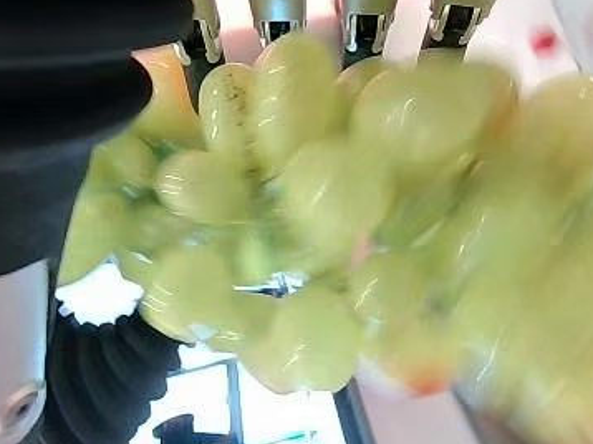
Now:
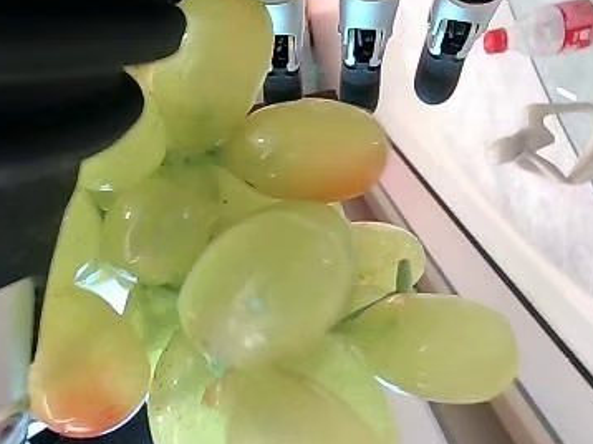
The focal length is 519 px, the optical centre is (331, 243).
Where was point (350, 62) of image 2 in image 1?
moved
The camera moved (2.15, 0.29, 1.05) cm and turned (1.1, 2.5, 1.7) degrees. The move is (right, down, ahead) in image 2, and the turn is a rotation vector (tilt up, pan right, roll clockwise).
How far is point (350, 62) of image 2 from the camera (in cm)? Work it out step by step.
In image 1: it moved, so can't triangulate
Depth by eye ~ 15.2 cm
